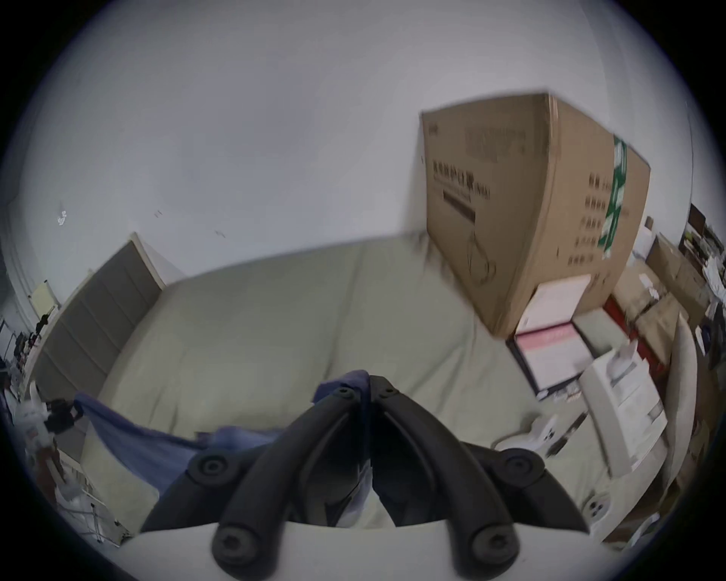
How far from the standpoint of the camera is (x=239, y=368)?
0.46 meters

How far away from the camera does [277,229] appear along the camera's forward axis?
0.85 m

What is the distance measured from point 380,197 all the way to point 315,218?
277 millimetres

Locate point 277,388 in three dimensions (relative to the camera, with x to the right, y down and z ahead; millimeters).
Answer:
(-187, 212, 414)

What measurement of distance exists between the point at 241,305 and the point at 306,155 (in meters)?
0.59

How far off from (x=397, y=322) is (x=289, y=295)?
1.173 feet

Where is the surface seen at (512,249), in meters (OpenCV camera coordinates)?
(0.286, -0.079, 0.342)

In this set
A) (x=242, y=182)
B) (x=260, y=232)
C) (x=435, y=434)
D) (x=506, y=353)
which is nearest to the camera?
(x=435, y=434)

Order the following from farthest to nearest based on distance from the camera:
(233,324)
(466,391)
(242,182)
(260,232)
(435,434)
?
(260,232) > (242,182) > (233,324) > (466,391) > (435,434)

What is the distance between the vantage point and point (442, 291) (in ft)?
1.92

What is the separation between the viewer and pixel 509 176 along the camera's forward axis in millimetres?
293

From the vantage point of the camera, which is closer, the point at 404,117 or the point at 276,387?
the point at 276,387

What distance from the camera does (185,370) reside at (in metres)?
0.46

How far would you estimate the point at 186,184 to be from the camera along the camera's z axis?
65.2 cm

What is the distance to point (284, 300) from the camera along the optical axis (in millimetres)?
645

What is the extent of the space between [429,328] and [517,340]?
0.720 feet

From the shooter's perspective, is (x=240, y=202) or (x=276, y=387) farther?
(x=240, y=202)

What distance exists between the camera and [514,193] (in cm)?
29.7

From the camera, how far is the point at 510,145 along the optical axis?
0.26 metres

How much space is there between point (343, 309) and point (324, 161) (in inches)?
21.98

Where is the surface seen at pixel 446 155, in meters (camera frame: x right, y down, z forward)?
(0.250, -0.405, 0.531)

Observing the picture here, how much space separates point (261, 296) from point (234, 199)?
45.0 cm

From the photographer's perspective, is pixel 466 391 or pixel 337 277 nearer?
pixel 466 391
